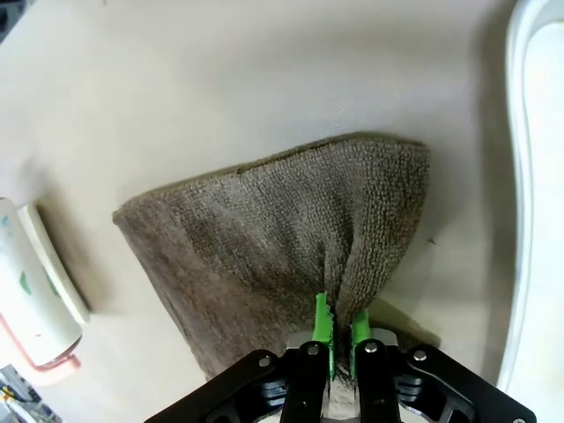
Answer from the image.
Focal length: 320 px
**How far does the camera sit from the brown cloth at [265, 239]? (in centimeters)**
That's 14.1 cm.

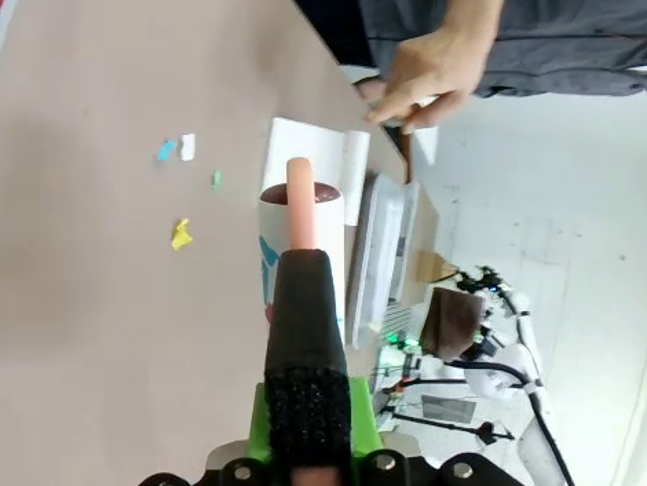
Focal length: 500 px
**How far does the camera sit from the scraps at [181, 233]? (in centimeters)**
That's 40.1 cm.

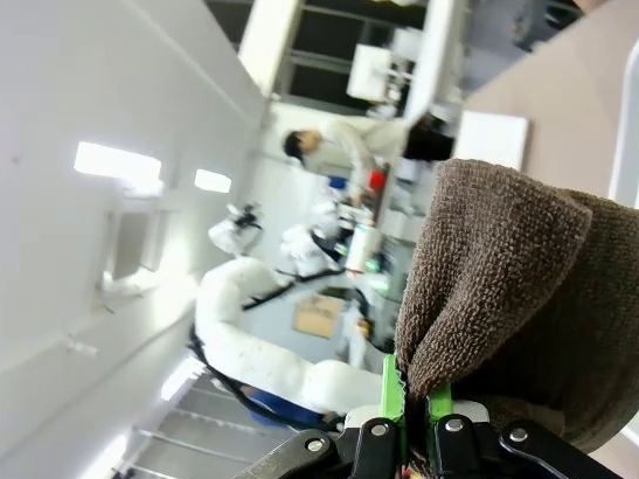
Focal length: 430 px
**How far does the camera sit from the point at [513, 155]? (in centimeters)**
That's 60.7 cm.

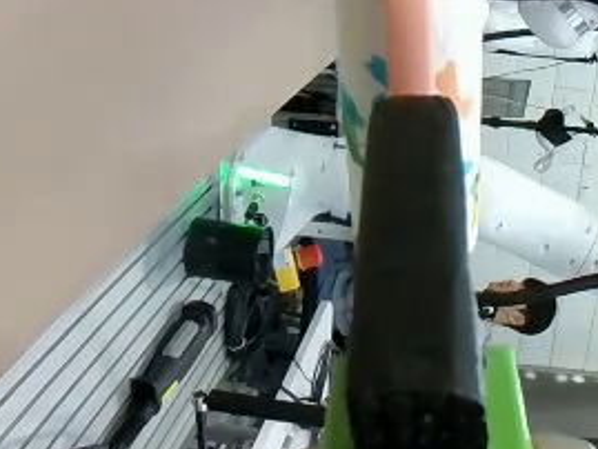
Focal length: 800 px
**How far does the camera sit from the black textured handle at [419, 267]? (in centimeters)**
That's 12.7 cm.

